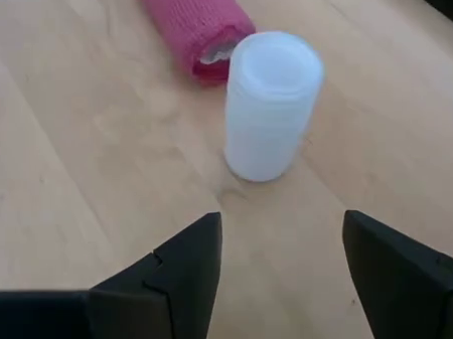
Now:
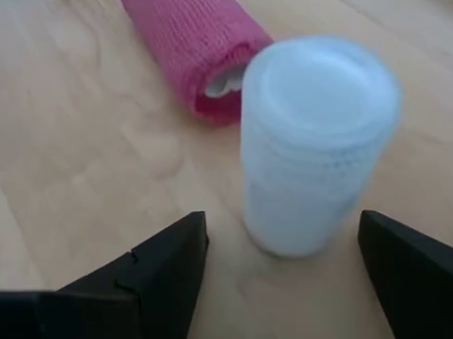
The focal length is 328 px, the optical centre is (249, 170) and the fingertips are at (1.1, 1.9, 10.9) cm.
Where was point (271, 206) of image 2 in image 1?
[245, 144]
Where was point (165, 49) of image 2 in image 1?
[170, 25]
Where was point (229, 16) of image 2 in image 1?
[222, 3]
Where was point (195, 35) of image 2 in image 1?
[195, 16]
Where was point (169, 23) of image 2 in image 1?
[175, 4]
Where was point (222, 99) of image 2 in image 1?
[212, 65]
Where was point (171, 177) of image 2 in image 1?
[172, 124]
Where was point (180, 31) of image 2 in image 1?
[184, 12]
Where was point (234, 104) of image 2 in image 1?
[221, 70]
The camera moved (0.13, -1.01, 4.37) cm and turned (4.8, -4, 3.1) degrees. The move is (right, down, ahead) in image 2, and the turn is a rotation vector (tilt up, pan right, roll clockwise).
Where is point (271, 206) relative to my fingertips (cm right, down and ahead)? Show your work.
Same point in image 1: (245, 144)
Lens distortion: small
Without the rotation = (245, 144) rotated by (-4.8, 4, -3.1) degrees = (267, 171)
Disparity in y = 171 - 206 = -35 px
Pixels from centre = 171 - 170 = 1 px
Depth = (focal length * move down - pixels from centre * move ahead) / disparity = (328 * (-1.01) - 1 * 4.37) / (-35) = (-331.28 - 4.37) / (-35) = -335.65 / (-35) = 9.6 cm
Right of the camera = (x - centre x) * depth / focal length = (271 - 249) * 9.6 / 328 = 0.6 cm
Down from the camera = (y - centre y) * depth / focal length = (206 - 170) * 9.6 / 328 = 1.1 cm
From the fingertips = (right, down, depth) - fingertips = (0.6, 1.1, 9.6) - (1.1, 1.9, 10.9) = (-0.5, -0.8, -1.3) cm
Between the fingers? maybe
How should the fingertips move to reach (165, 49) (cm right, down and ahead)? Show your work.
Same point in image 1: (170, 25)
Lens distortion: small
Without the rotation = (170, 25) rotated by (-4.8, 4, -3.1) degrees = (189, 62)
Disparity in x = 189 - 165 = 24 px
Pixels from centre = 189 - 249 = -60 px
Depth = (focal length * move right - pixels from centre * move ahead) / disparity = (328 * 0.13 - (-60) * 4.37) / 24 = (42.64 - (-262.2)) / 24 = 304.84 / 24 = 12.7 cm
Right of the camera = (x - centre x) * depth / focal length = (165 - 249) * 12.7 / 328 = -3.3 cm
Down from the camera = (y - centre y) * depth / focal length = (49 - 170) * 12.7 / 328 = -4.7 cm
From the fingertips = (right, down, depth) - fingertips = (-3.3, -4.7, 12.7) - (1.1, 1.9, 10.9) = (-4.4, -6.6, 1.8) cm
Between the fingers? no
